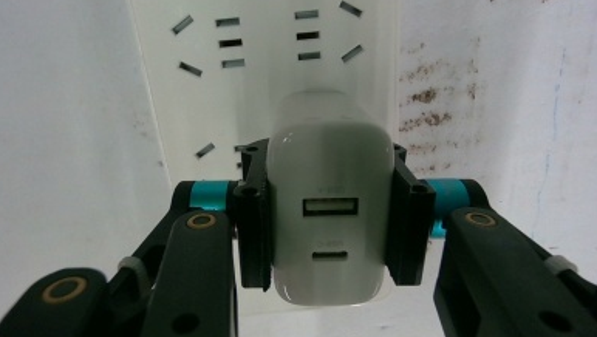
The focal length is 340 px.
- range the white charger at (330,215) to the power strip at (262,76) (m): 0.05
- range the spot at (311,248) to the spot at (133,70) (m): 0.10
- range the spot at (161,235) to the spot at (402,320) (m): 0.16
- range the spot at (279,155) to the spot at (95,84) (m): 0.10
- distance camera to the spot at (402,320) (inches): 8
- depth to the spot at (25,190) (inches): 6
